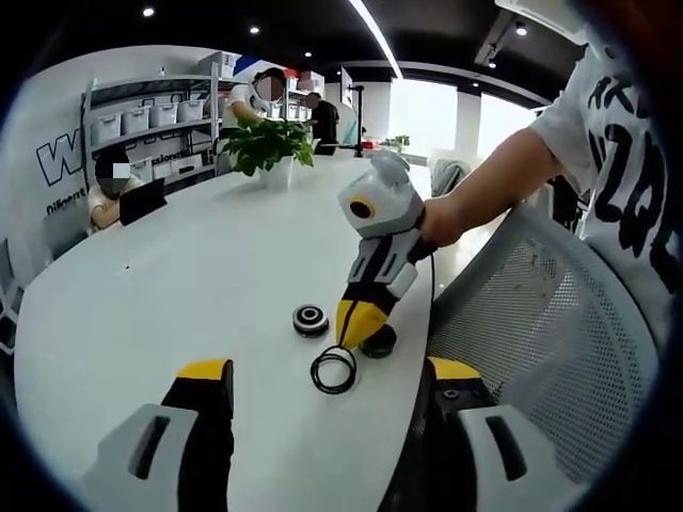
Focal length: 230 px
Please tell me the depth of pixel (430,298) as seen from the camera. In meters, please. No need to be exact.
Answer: Roughly 0.32 meters.
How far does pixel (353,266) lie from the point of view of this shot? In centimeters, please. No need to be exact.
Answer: Its depth is about 26 centimeters.
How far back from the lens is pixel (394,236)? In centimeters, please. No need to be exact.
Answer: Pixel (394,236) sits about 23 centimeters away.
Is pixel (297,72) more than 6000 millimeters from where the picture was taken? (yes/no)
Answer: No.
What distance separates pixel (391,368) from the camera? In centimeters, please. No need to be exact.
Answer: Close to 22 centimeters.
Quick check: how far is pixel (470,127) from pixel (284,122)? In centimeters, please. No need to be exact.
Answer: I'd say 523 centimeters.
